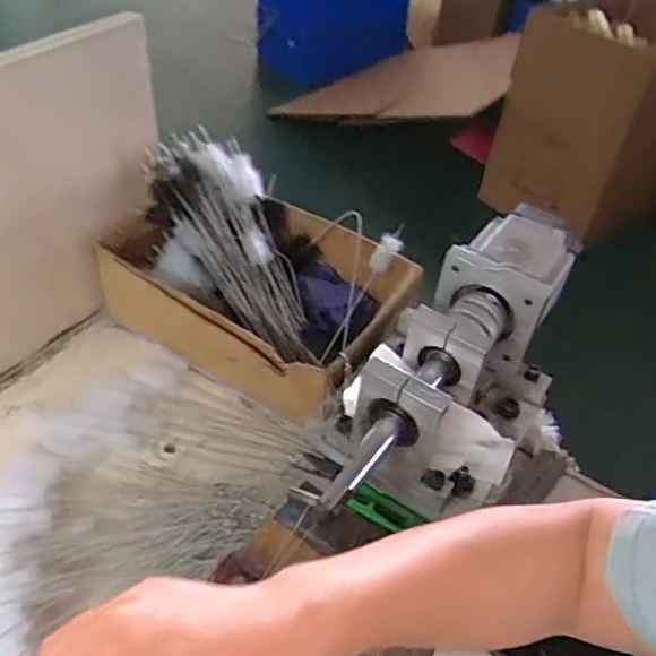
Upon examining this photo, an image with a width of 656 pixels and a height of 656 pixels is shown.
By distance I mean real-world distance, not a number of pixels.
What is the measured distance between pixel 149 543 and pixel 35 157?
0.346 meters

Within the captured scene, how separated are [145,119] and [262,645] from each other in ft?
1.711

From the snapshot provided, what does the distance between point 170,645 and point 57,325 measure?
1.535 feet

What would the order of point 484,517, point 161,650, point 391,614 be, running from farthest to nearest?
point 484,517 > point 391,614 > point 161,650

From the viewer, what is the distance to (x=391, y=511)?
506 mm

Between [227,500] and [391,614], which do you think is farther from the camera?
[227,500]

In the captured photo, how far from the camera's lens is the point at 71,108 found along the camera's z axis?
57.4cm

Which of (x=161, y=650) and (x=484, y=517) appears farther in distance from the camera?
(x=484, y=517)

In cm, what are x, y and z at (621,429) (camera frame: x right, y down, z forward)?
(93.6, 32.3, 208.5)

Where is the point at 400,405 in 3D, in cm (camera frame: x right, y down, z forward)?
(4.9, 5.2, 43.6)

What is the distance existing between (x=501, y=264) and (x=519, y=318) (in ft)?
0.151

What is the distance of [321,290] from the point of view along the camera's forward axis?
691 mm

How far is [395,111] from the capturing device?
2.178 meters

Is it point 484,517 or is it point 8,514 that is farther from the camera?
point 8,514

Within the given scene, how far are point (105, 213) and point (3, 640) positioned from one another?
1.277 feet

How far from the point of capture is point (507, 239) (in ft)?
1.769

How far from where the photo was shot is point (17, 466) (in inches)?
20.96

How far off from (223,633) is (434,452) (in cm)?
26.5

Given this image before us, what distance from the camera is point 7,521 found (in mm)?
487

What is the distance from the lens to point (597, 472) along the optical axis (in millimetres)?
2114

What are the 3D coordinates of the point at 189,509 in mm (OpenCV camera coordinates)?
(-114, 150, 538)

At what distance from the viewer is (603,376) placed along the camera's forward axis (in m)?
2.043

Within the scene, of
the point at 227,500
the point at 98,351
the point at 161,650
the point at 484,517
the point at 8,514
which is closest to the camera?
the point at 161,650
